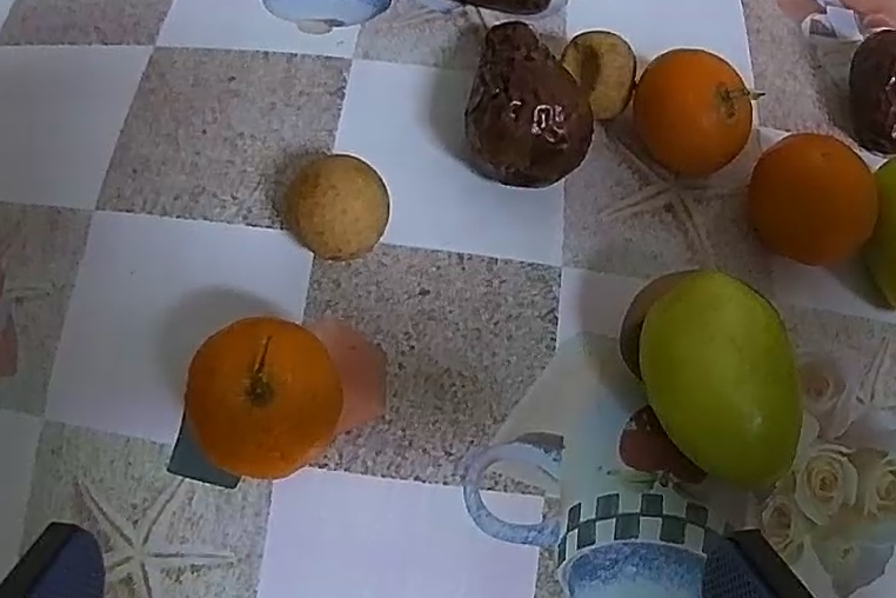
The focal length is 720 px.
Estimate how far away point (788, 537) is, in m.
0.169
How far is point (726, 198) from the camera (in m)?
0.201
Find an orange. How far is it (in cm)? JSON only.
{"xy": [811, 187], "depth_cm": 17.1}
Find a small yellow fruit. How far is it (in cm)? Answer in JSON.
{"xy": [335, 198], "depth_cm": 17.3}
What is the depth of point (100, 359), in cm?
18.3
